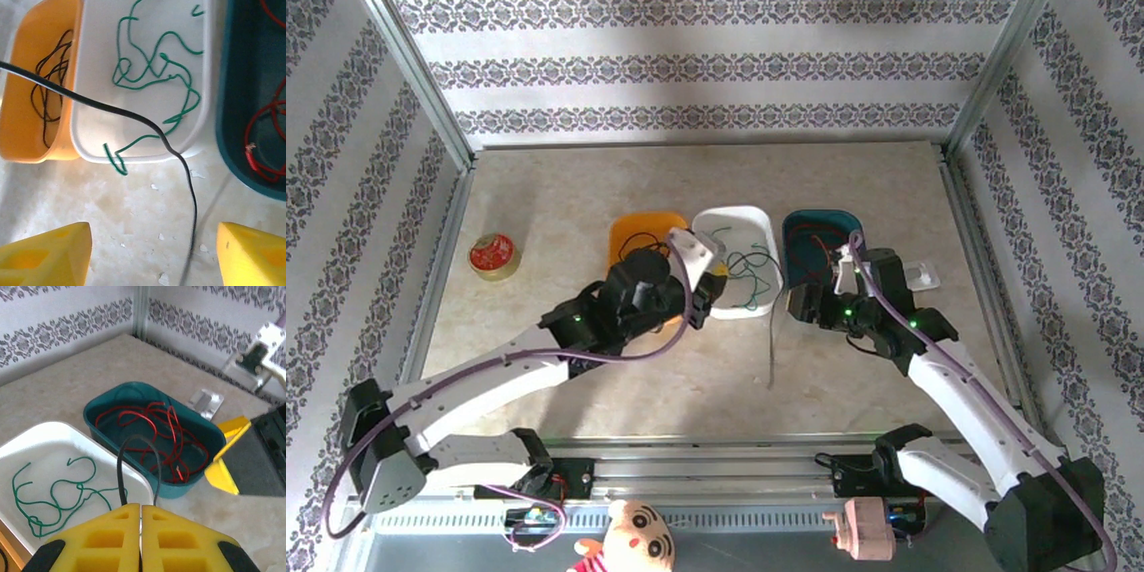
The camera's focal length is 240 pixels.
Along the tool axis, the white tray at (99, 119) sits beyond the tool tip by 208 mm.
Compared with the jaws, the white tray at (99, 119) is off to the left.
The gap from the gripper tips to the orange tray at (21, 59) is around 402 mm.
